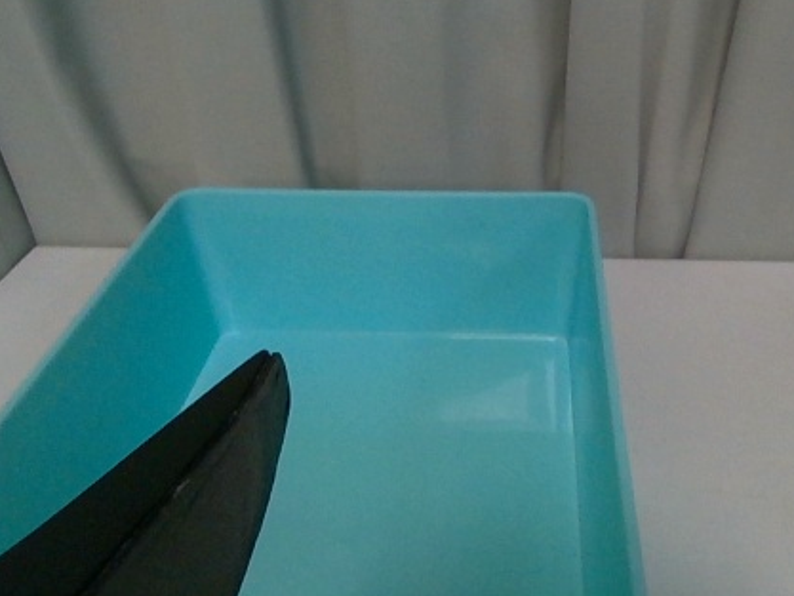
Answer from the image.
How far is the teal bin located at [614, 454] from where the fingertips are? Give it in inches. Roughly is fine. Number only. 7
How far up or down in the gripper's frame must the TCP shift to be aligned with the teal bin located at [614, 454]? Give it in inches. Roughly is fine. 6 down
